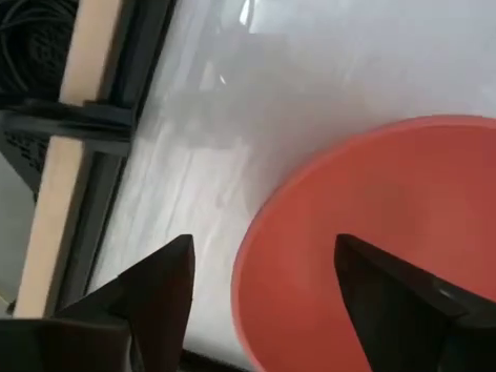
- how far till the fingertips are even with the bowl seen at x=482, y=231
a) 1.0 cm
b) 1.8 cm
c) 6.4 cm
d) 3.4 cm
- c
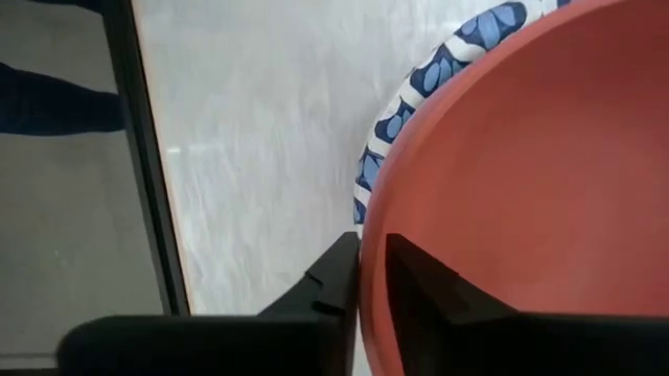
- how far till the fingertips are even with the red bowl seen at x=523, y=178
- 2.0 cm
